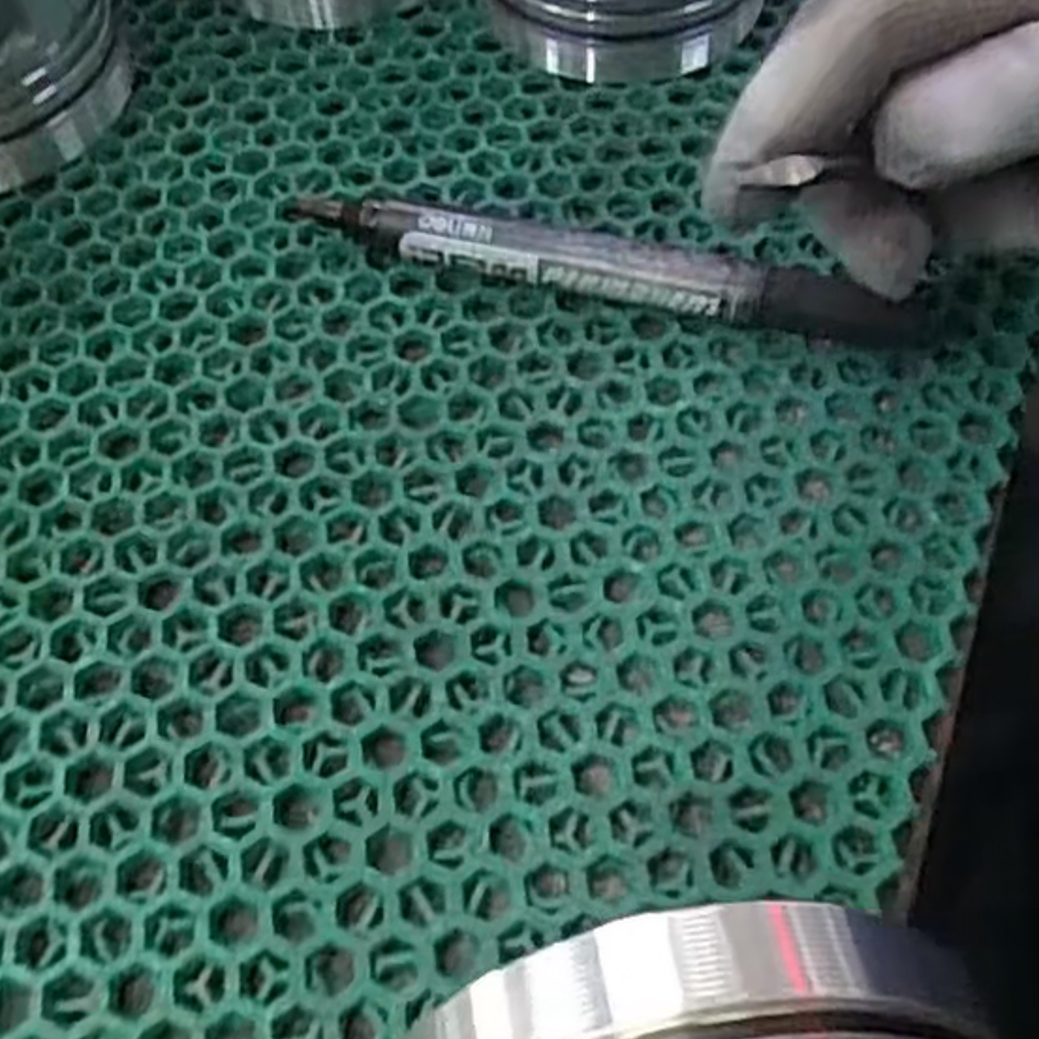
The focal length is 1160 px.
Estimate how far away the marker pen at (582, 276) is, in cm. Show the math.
Edge pixels: (287, 215), (938, 323)
Actual size across the line of sight ≈ 16.7 cm
Apparent size = √((938 − 287)² + (323 − 215)²) = 660 px
Distance from the camera = focal length × actual size / apparent size = 1160 × 16.7 / 660 = 29.4 cm
